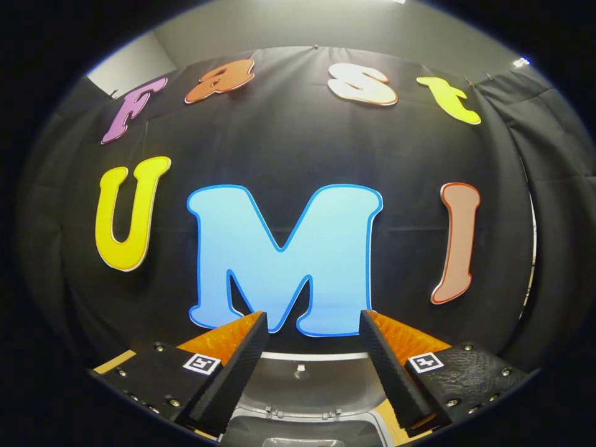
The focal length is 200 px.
Operator: Which is closer to where the photo was taken from, the surface at 287,285 or the surface at 196,137?
Robot: surface at 287,285
Operator: camera to the surface at 461,141 distance pls
Give it in millimeters. A rough figure will do. Digits only.
Robot: 327
Operator: Between the surface at 196,137 and the surface at 461,141, how far is it in millimeters? A rough figure will do. Digits only.
Robot: 636
